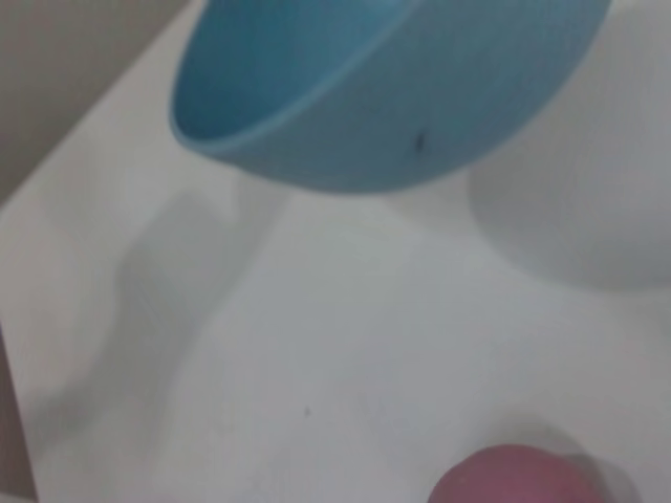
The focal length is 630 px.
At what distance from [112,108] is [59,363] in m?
0.27

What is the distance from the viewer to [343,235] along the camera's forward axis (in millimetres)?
347

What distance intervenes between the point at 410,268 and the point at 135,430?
0.19 metres

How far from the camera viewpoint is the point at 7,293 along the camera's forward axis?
53.1cm

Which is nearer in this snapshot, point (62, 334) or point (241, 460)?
point (241, 460)

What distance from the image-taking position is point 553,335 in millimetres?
254

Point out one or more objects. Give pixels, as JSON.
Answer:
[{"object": "peach", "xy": [524, 480]}, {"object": "blue bowl", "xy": [398, 94]}]

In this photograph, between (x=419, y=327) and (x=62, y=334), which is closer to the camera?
(x=419, y=327)

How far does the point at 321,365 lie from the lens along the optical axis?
313 mm

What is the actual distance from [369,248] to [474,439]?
0.12 metres

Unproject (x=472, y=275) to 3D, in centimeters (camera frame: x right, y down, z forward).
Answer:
(5.9, 1.0, 28.9)

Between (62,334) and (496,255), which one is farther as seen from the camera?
(62,334)

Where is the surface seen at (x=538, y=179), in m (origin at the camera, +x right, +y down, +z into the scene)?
(0.090, -0.034, 0.295)

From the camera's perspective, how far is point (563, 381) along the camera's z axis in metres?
0.24

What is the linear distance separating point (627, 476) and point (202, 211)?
308 mm

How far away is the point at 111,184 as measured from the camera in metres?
0.53

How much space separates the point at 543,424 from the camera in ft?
0.79

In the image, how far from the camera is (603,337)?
0.24 m
